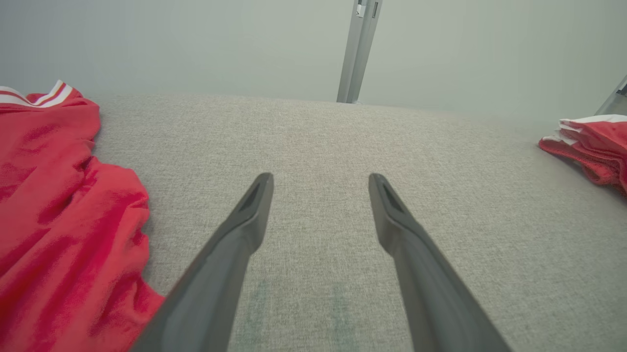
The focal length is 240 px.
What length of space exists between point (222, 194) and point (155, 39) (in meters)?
0.48

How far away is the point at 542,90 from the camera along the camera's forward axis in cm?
67.0

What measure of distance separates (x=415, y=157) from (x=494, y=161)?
10.7 cm

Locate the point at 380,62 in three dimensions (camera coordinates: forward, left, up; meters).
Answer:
(0.574, -0.161, 0.256)

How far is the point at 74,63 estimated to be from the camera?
1.560 feet

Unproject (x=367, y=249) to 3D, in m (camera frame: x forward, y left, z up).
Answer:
(0.168, -0.038, -0.057)

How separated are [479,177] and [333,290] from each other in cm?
20.4

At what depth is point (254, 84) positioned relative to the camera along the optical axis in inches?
22.17

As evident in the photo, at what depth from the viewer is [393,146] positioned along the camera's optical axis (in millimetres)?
271

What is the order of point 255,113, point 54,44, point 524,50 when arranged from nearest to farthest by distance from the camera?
point 255,113, point 54,44, point 524,50

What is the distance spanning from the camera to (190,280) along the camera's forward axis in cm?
6.2

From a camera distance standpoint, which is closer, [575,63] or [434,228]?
[434,228]

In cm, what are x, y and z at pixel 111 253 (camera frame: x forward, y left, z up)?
(11.7, 10.2, -4.3)

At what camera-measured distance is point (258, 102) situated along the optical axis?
318mm

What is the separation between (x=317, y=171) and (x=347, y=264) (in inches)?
3.59

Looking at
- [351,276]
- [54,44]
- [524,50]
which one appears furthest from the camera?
[524,50]

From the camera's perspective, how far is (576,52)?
24.01 inches

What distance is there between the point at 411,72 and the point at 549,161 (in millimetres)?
376

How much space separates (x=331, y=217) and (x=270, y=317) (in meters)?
0.08

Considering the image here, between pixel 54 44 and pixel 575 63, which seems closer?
pixel 54 44

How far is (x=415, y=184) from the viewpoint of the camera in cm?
22.6

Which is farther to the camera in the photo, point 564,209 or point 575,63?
point 575,63

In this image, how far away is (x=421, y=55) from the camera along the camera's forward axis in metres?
0.57
